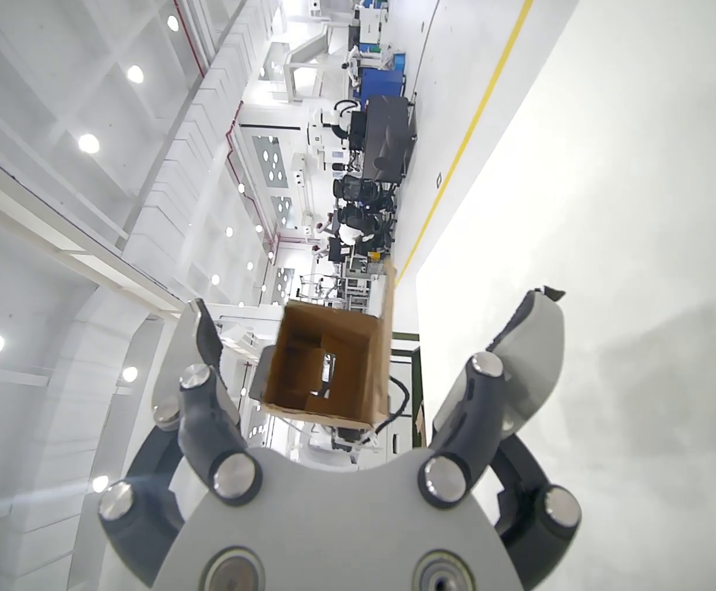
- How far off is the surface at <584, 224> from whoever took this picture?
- Somewhere near 24.8cm.
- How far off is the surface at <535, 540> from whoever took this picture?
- Somewhere near 6.1cm.
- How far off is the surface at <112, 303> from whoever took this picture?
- Somewhere near 350.7cm.
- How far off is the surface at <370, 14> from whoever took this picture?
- Somewhere near 459.7cm.
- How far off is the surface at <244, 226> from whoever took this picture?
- Somewhere near 625.0cm.
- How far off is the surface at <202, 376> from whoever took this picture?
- Somewhere near 8.1cm.
